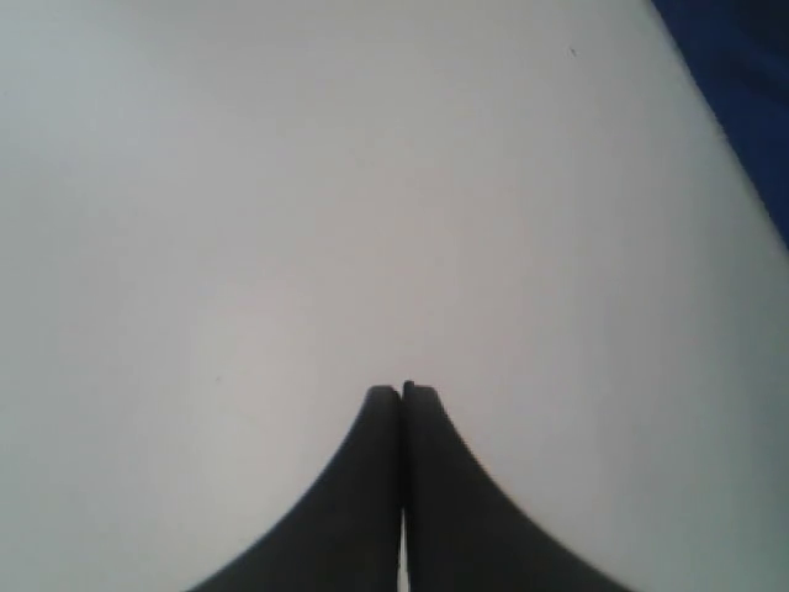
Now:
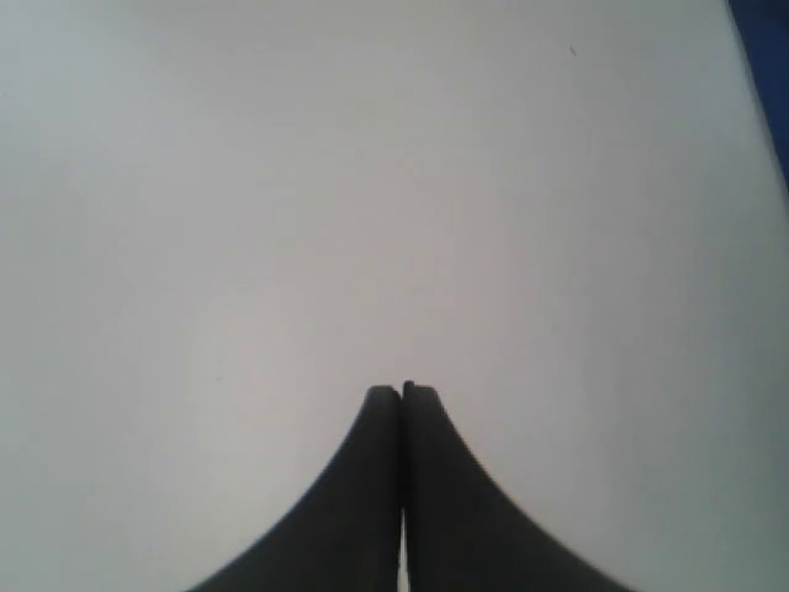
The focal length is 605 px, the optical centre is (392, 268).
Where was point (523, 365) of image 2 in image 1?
[522, 365]
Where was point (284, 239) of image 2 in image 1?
[282, 239]
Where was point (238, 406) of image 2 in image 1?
[237, 406]
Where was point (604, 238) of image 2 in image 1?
[603, 238]
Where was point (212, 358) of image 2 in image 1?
[211, 358]
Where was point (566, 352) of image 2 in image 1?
[565, 352]
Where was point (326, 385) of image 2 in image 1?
[325, 385]
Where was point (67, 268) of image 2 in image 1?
[64, 268]
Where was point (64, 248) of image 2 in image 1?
[62, 248]
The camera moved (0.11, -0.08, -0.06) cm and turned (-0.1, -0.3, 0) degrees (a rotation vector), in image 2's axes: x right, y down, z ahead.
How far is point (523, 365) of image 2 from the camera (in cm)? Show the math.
In image 1: (522, 365)
Lens distortion: small
Corrected for the turn = (522, 365) rotated by (0.1, 0.3, 0) degrees = (525, 364)
Parallax in x = 525 - 523 = 2 px, too small to triangulate
Depth: about 32.5 cm
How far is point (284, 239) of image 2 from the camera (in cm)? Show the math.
In image 1: (282, 239)
Lens distortion: small
Corrected for the turn = (282, 239) rotated by (0.1, 0.3, 0) degrees = (285, 238)
Parallax in x = 285 - 284 = 1 px, too small to triangulate
Depth: about 35.7 cm
